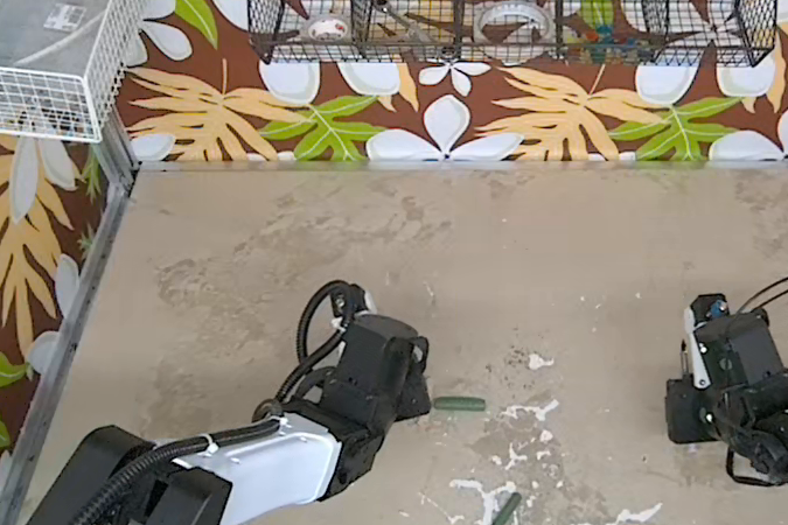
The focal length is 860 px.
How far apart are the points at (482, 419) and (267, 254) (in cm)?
37.3
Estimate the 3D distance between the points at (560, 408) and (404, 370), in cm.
26.9
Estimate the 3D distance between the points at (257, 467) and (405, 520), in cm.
36.8
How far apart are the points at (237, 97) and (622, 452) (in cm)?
69.8
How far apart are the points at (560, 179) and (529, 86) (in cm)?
14.6
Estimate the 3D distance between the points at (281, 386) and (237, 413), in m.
0.252
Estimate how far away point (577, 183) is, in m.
1.221
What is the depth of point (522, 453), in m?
0.949
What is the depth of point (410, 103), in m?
1.183
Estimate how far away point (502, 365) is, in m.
1.019
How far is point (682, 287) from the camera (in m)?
1.097
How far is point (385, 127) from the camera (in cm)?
121.6
